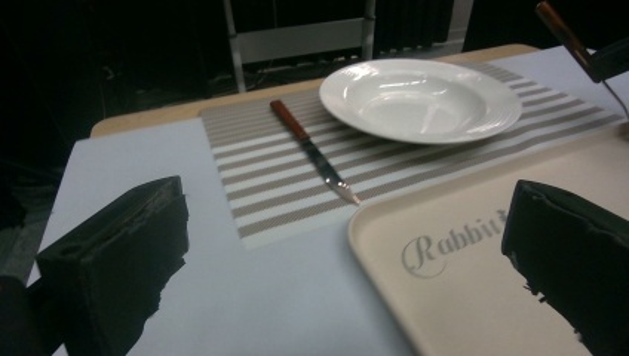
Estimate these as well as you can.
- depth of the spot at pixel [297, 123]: 36.2 centimeters.
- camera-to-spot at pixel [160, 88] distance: 172.3 centimeters.
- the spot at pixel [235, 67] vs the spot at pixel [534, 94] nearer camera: The spot at pixel [534, 94].
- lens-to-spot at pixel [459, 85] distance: 39.5 centimeters.
